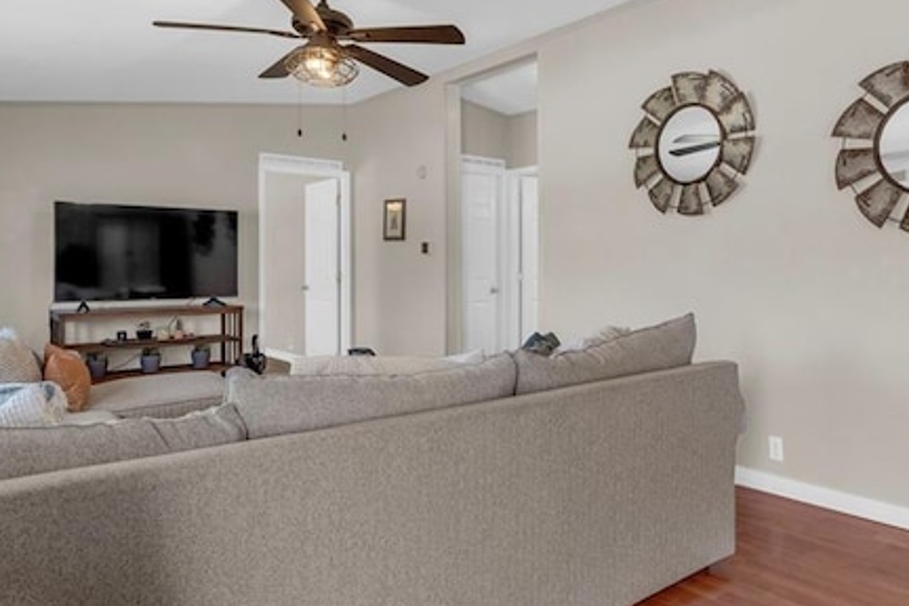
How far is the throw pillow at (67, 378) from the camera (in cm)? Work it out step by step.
Edges: (45, 345), (89, 403)
True size ≈ 34.3 cm
Apparent size = √((89 - 45)² + (403 - 345)²) = 73 px
Focal length ≈ 670 px
Distance = focal length · true size / apparent size = 670 · 34.3 / 73 = 314.8 cm
